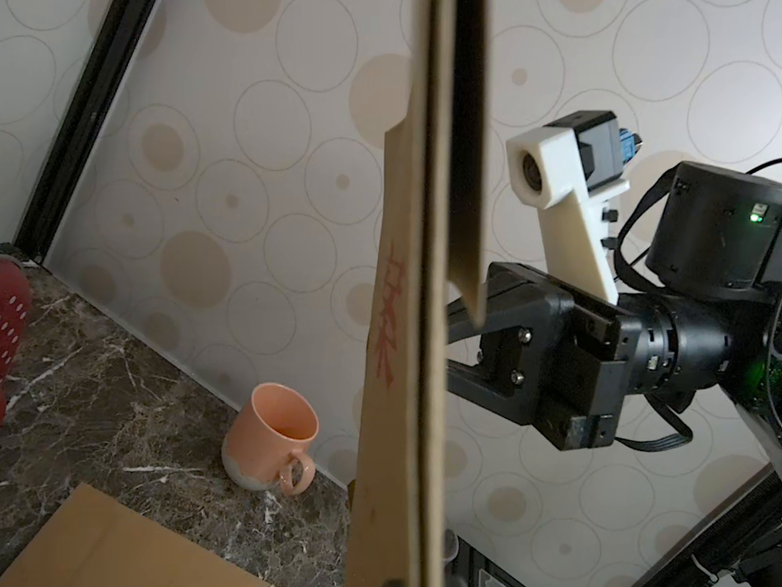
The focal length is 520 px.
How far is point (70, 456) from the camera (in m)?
0.523
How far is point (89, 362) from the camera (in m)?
0.627
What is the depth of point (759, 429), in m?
0.319
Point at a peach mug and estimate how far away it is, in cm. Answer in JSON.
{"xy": [267, 436], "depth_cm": 58.6}
